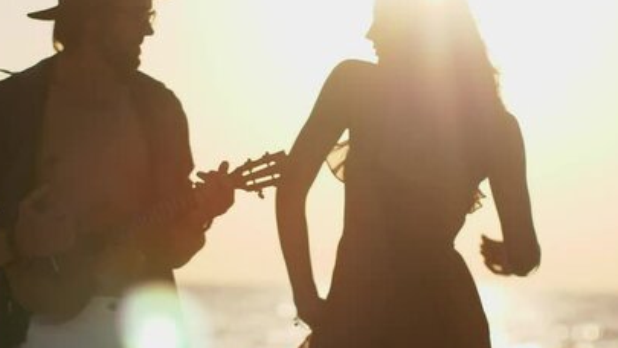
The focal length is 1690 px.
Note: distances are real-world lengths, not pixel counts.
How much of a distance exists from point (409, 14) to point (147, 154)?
4.06ft

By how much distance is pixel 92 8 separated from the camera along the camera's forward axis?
5415 mm

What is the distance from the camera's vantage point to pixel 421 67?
4.67 metres

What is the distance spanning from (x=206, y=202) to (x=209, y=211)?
0.03 m

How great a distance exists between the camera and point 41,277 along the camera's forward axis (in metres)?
5.21

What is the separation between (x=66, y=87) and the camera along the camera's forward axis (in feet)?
17.8

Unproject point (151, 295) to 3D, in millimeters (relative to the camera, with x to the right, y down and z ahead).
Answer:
(-502, 387, 5390)

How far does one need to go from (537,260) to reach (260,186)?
968mm

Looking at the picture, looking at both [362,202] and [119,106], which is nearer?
[362,202]

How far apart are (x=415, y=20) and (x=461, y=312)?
0.81 m

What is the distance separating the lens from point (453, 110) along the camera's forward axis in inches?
185

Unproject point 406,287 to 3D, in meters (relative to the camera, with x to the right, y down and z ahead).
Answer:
(0.27, 0.31, 4.64)

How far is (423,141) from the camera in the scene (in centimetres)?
466

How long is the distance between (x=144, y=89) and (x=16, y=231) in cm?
67

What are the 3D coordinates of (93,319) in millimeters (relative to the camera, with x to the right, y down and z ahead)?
(-673, 456, 5277)

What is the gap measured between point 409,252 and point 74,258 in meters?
1.17

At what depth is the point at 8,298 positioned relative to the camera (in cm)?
533

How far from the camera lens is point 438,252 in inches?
184

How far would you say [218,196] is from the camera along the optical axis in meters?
5.44
